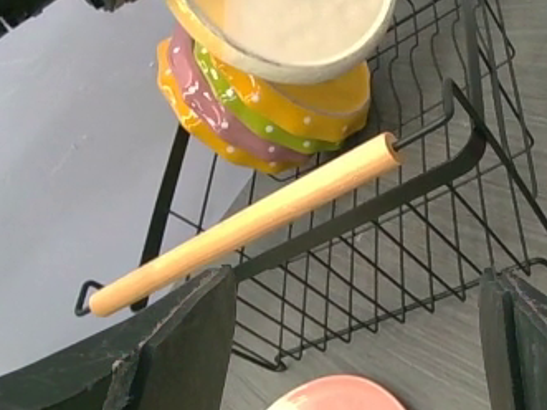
From the look of it, the point at 199,113 is 61.7 cm from the camera.
The camera is separated from the point at 238,76 by 59.2 cm.
Measured in 3D, the distance from the point at 238,76 to the point at 27,334 is 43.4 cm.
The distance of the point at 60,73 from the point at 351,367 is about 46.7 cm.
The point at 27,334 appears at a camera distance of 81.3 cm.
In this image, the point at 60,73 is behind the point at 351,367 by roughly 22.9 cm.
From the look of it, the point at 76,70 is 76.3 cm from the camera.
The point at 217,181 is at a depth of 86.5 cm.
